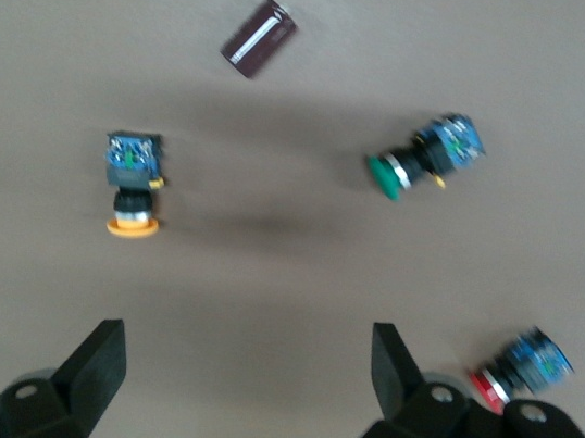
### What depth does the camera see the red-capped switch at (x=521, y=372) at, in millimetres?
363 millimetres

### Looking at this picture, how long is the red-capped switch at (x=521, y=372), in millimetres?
78 millimetres

